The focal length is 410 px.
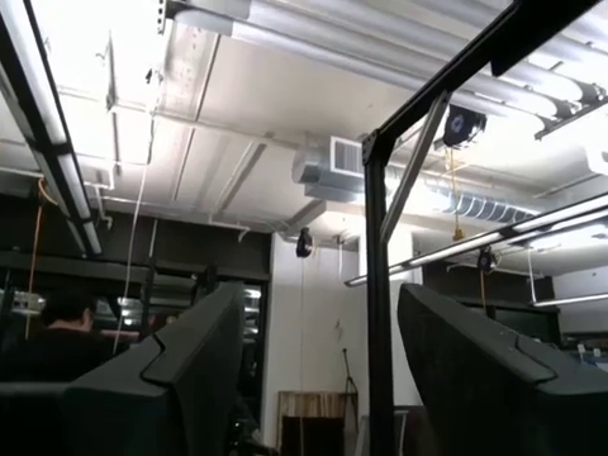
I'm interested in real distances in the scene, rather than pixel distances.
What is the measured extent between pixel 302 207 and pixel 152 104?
210.9 centimetres

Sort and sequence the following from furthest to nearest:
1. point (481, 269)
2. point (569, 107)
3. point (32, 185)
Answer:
point (481, 269) > point (32, 185) > point (569, 107)

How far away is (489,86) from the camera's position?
2008 millimetres

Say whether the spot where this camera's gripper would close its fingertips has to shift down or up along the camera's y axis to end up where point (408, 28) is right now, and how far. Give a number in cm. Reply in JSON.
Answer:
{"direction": "up", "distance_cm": 87.0}

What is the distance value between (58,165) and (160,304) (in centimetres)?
305.6

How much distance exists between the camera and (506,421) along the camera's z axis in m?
0.064

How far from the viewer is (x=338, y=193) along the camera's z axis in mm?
3397

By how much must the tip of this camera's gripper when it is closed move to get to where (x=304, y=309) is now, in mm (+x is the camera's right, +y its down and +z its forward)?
(-3, 986, 4947)

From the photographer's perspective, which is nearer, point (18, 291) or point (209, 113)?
point (209, 113)

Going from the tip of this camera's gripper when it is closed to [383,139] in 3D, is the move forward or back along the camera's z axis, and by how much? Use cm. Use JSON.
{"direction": "forward", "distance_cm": 75.4}

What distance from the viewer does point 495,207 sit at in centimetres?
358.5

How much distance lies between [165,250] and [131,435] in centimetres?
526.3

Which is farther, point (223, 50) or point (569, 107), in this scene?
point (223, 50)

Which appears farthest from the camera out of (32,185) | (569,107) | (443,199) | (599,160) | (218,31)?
(32,185)

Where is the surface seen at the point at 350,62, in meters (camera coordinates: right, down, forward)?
(0.204, -0.735, 1.838)

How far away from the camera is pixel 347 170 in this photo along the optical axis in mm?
3136

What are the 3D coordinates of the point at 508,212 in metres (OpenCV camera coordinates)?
(1.784, -0.138, 3.644)

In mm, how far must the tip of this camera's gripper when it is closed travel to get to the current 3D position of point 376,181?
788

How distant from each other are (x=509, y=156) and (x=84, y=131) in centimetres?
351.4

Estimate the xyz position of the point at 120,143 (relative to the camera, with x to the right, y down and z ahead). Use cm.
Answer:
(-160.7, -73.9, 353.9)

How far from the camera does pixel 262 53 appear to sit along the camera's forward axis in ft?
8.232

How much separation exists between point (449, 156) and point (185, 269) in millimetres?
3307

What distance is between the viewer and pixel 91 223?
10.408ft

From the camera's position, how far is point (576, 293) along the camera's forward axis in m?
5.394

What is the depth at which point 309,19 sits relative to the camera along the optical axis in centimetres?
171.6

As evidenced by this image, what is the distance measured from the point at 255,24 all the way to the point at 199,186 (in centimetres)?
274.4

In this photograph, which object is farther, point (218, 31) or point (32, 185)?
point (32, 185)
